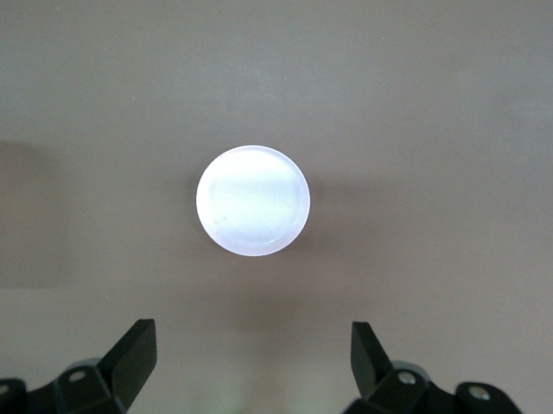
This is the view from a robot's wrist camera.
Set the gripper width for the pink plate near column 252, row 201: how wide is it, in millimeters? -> 184 mm
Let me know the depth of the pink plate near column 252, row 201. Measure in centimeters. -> 55.5 cm
